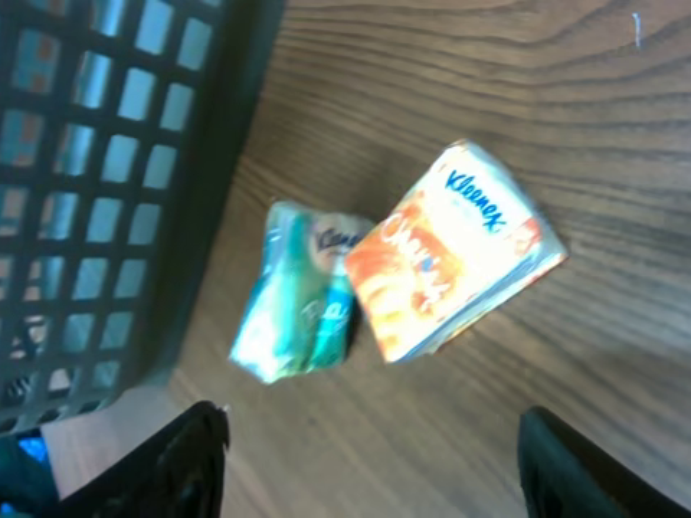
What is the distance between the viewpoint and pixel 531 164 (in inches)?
6.82

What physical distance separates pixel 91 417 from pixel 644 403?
0.491 meters

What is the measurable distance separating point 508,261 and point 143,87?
0.215 m

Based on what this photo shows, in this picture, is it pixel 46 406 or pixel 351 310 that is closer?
pixel 351 310

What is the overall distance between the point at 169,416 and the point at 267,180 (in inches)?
7.74

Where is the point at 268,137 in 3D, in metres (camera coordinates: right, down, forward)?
(-0.048, -0.077, 0.301)

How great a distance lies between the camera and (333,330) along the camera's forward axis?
8.35 inches

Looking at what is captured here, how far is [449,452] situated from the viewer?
0.616 ft

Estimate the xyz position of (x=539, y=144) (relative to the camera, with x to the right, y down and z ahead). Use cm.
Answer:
(7.4, -4.4, 17.2)

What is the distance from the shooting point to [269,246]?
0.660ft

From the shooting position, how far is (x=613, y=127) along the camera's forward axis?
153 mm

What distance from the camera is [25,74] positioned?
22.0 cm

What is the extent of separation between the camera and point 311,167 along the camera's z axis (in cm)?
26.7

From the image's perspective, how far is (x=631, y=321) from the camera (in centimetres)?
14.4

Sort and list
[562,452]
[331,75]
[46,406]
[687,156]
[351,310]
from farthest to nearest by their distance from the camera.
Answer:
1. [46,406]
2. [331,75]
3. [351,310]
4. [687,156]
5. [562,452]

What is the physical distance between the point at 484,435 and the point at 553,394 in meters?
0.033

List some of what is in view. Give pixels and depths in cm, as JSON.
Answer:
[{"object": "grey basket", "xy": [71, 187], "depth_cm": 25.3}, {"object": "teal pack", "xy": [297, 310], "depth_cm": 19.6}, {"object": "orange tissue pack", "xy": [452, 274], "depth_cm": 16.2}]

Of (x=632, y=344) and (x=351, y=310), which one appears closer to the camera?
(x=632, y=344)
